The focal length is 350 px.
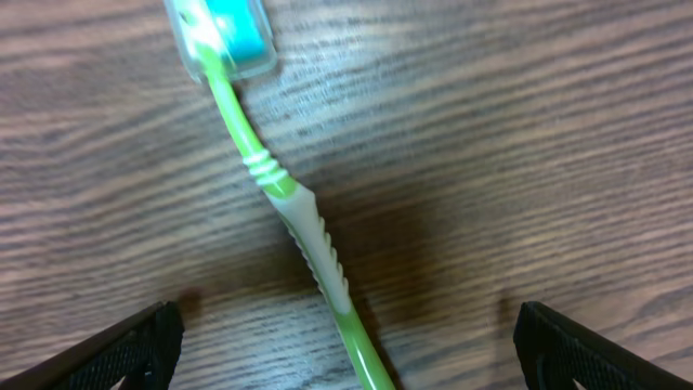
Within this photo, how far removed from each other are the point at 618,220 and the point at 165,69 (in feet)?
0.485

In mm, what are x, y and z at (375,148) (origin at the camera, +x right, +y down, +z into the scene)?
(10, -13, 107)

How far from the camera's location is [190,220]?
0.107 metres

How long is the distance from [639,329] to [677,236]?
3.3 cm

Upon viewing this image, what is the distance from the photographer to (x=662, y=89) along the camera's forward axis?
108mm

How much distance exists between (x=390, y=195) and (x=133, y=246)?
0.080 meters

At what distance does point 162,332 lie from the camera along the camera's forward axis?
0.087 m

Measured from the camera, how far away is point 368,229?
109mm

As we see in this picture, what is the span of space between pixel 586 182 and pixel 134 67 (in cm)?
14.2

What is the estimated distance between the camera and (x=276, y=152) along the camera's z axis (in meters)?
0.106

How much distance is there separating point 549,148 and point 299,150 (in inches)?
3.04

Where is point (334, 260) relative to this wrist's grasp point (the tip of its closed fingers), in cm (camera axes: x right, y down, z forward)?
(-0.3, -1.4, 1.4)

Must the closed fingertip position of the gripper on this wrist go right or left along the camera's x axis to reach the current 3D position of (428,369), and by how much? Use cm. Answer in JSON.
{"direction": "right", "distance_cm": 2.8}

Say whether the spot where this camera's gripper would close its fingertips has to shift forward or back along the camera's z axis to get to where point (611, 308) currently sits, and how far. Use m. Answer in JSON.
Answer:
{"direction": "forward", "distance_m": 0.019}

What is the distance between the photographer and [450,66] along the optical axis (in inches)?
4.15

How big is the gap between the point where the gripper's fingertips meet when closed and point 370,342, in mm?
23

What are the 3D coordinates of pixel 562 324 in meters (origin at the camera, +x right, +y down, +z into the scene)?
(0.048, 0.029, 0.077)

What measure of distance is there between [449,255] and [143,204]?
0.096 metres

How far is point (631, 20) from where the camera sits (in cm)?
10.6

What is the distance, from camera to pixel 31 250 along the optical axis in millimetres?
106

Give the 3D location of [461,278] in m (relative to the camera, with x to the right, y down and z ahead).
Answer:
(0.038, 0.027, 0.111)

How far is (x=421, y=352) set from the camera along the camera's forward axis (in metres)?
0.113
